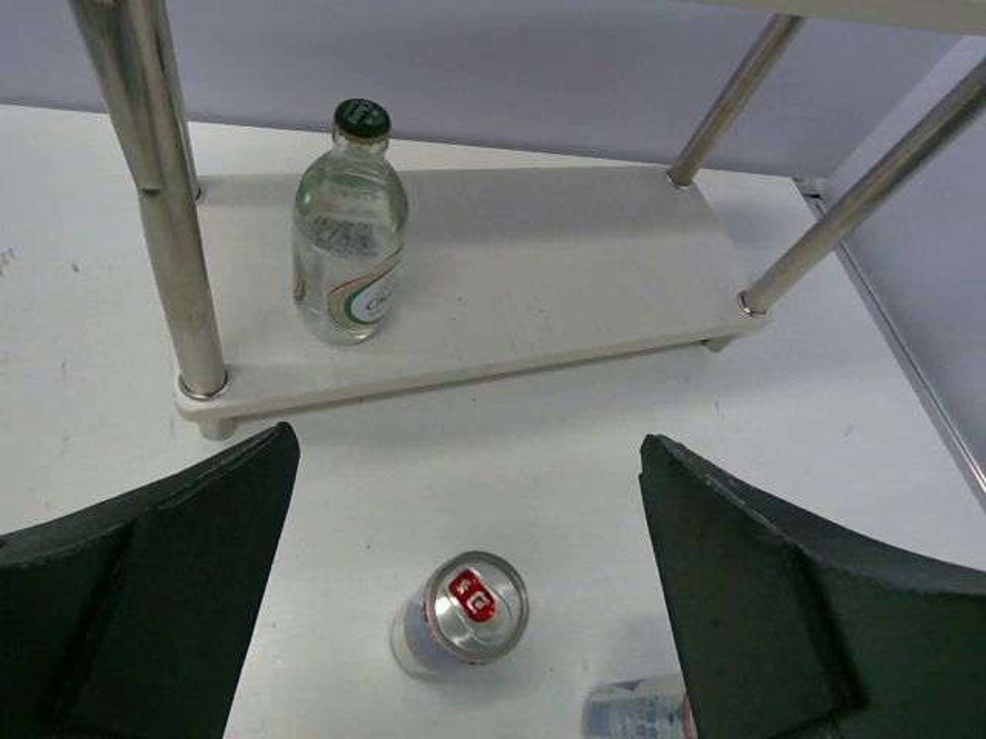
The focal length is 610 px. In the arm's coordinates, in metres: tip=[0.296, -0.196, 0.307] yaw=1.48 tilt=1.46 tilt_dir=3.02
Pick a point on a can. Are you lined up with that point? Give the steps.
Can: at (464, 619)
Going straight down, the gripper lands at: (346, 636)
Gap right in the picture: about 0.043 m
Gap up in the picture: about -0.009 m (measured parallel to the ground, though from here the point appears above the landing spot)
Picture right, in the arm's axes = (cos(yaw), sin(yaw)) = (cos(1.48), sin(1.48)) = (0.091, 0.996)
Picture up, in the arm's axes = (-sin(yaw), cos(yaw)) = (-0.996, 0.091)
Move = gap right * picture right + gap up * picture up = 0.043 * (0.091, 0.996) + (-0.009) * (-0.996, 0.091) = (0.013, 0.042) m
Goal = tip + move = (0.296, -0.196) + (0.013, 0.042) = (0.309, -0.154) m
Length of the move = sqrt(0.013^2 + 0.042^2) = 0.044 m
Lined up (within 0.02 m)? 0.044 >= 0.02, so no
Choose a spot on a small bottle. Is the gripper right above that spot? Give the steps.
Small bottle: at (350, 200)
Going straight down, the gripper lands at: (346, 636)
Gap right in the picture: about -0.045 m
Gap up in the picture: about 0.182 m
Picture right, in the arm's axes = (cos(yaw), sin(yaw)) = (cos(1.48), sin(1.48)) = (0.091, 0.996)
Picture up, in the arm's axes = (-sin(yaw), cos(yaw)) = (-0.996, 0.091)
Move = gap right * picture right + gap up * picture up = -0.045 * (0.091, 0.996) + 0.182 * (-0.996, 0.091) = (-0.185, -0.028) m
Goal = tip + move = (0.296, -0.196) + (-0.185, -0.028) = (0.111, -0.224) m
Length of the move = sqrt((-0.185)^2 + (-0.028)^2) = 0.187 m
Lined up (within 0.02 m)? 0.187 >= 0.02, so no
